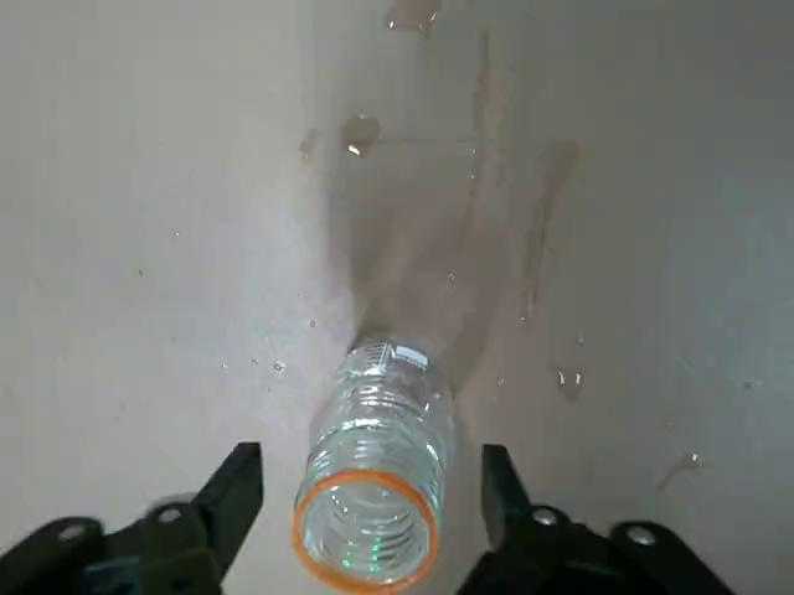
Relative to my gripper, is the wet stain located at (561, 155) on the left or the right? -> For the wet stain located at (561, 155), it's right.
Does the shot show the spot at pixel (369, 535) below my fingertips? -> Yes.
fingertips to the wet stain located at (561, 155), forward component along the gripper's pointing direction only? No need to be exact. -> I'd say 6 centimetres.
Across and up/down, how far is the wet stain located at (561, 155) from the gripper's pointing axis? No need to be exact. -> It's 7 centimetres right and 11 centimetres up.
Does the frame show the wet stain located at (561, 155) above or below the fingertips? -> In the frame, the wet stain located at (561, 155) is above the fingertips.
